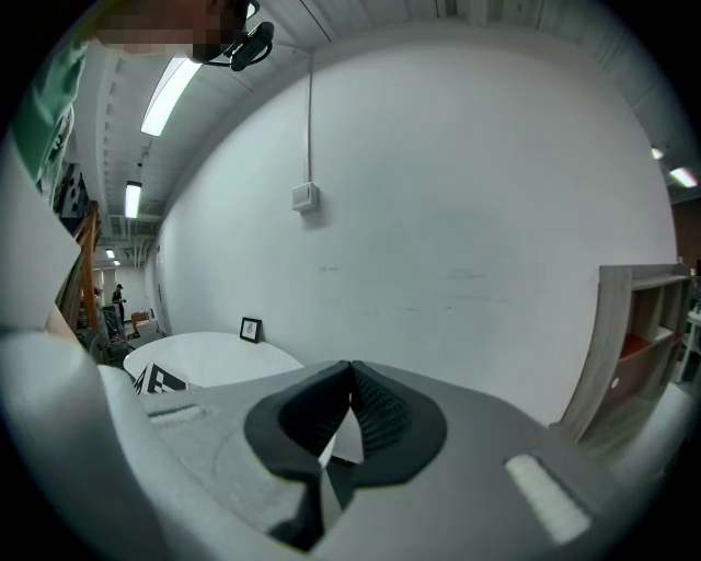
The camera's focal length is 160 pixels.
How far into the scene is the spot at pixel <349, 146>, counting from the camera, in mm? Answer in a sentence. The camera is separated from the spot at pixel <349, 146> by 496 mm.
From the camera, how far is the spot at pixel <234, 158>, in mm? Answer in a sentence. Looking through the camera, the spot at pixel <234, 158> is about 777 mm away.
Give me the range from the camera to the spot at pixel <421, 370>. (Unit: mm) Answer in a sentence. From the viewpoint of this photo, the spot at pixel <421, 370> is 463 mm away.
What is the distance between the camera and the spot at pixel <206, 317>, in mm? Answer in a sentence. The estimated depth of the spot at pixel <206, 317> from the camera is 1032 mm.
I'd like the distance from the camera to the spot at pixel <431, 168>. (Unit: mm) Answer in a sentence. Seen from the camera, the spot at pixel <431, 168> lies at a depth of 409 mm.
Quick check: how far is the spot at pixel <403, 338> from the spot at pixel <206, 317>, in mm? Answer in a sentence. The distance from the spot at pixel <403, 338> to the spot at pixel <206, 317> is 1415 mm.
